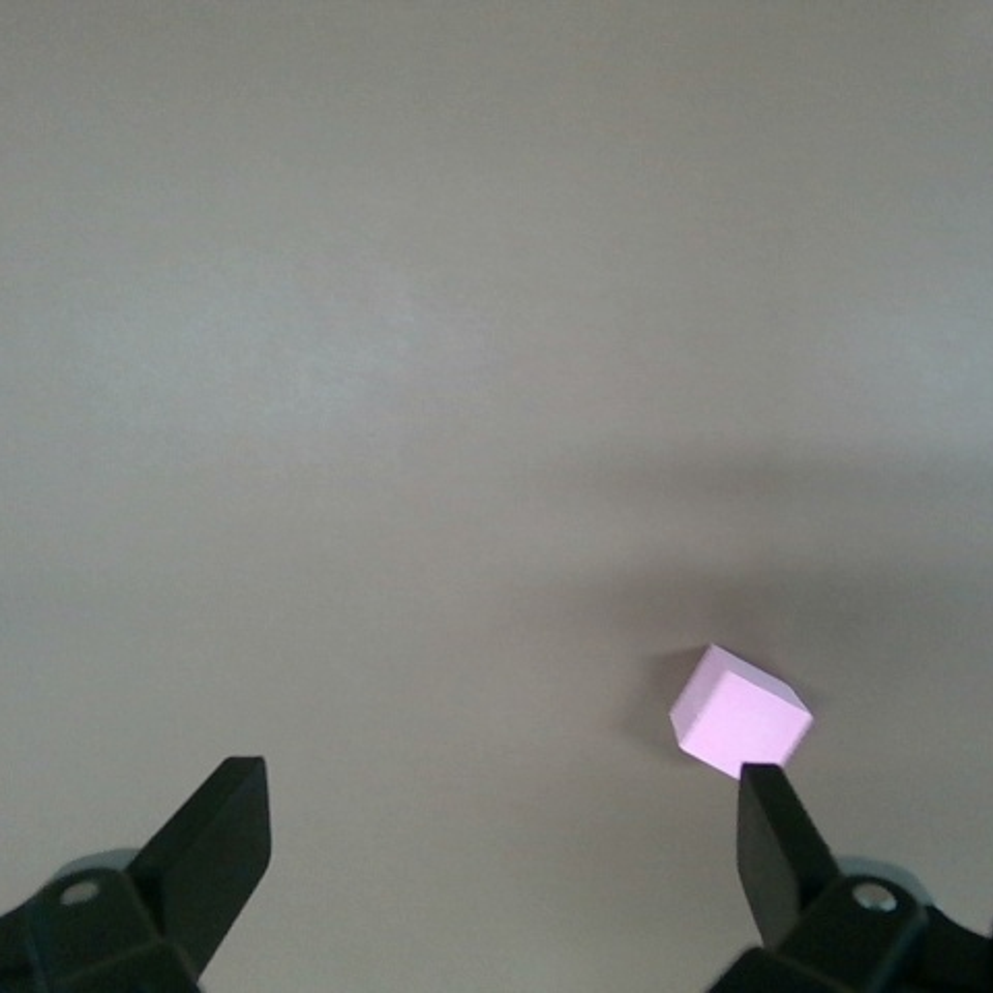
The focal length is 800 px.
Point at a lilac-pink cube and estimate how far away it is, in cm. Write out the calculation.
Location: (737, 714)
Edges: (685, 690), (792, 748)
Size in the image = √((792 − 685)² + (748 − 690)²) = 122 px
Real size ≈ 7.7 cm
Distance from the camera = focal length × real size / size in the image = 800 × 7.7 / 122 = 50.5 cm
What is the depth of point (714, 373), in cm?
54.7
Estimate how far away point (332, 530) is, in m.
0.556
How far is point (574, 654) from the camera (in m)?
0.569
